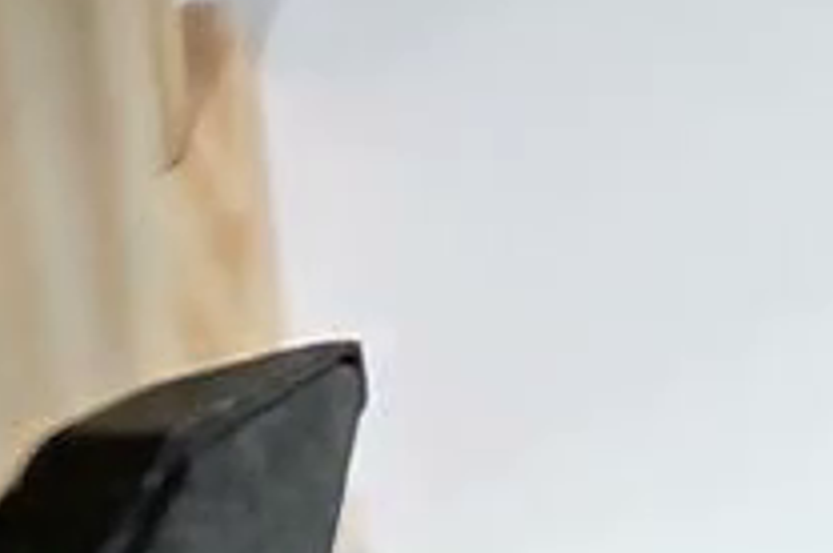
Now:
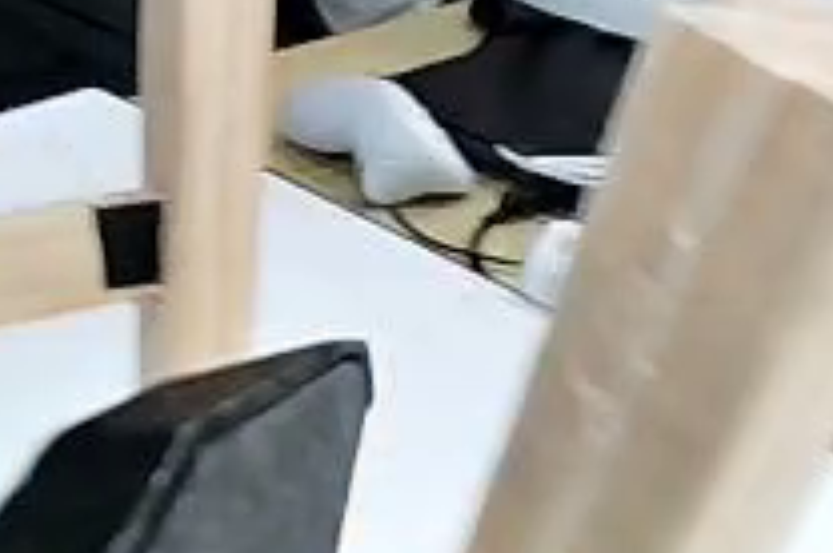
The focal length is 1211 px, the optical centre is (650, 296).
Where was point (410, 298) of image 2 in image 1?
out of view
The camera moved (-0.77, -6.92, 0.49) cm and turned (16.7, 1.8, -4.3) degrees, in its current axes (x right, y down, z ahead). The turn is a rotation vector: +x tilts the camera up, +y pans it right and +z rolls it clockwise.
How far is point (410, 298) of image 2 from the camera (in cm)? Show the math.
Match in image 1: out of view, so can't triangulate
Depth by eye ≈ 50.4 cm
